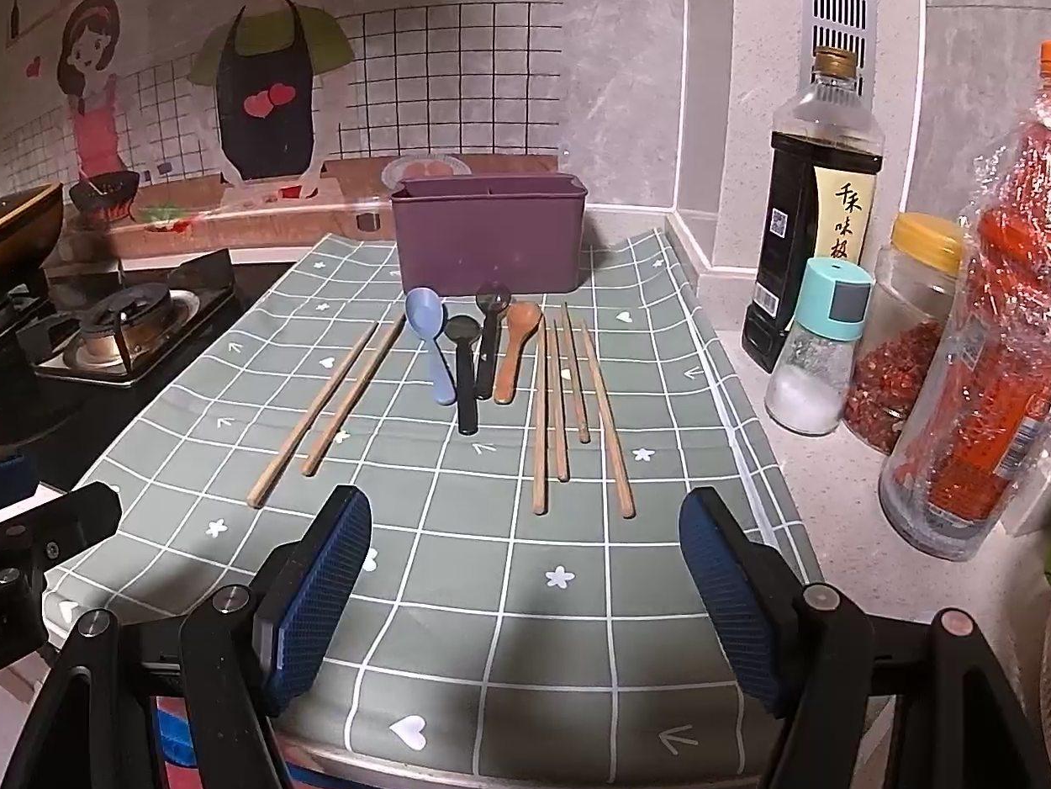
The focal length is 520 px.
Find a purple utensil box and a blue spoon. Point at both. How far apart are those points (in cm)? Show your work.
Purple utensil box: at (468, 234), depth ≈ 48.0 cm
Blue spoon: at (426, 314), depth ≈ 44.8 cm
Offset in the image plane ≈ 8.5 cm
Depth offset = 48.0 - 44.8 = 3.2 cm
Distance = √(offset in the image plane² + depth offset²) = √(8.5² + 3.2²) = 9.1 cm
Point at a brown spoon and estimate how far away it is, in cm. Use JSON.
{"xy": [520, 318], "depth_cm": 45.2}
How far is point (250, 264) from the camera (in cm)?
60.0
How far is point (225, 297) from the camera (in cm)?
50.0
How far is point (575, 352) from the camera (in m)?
0.412
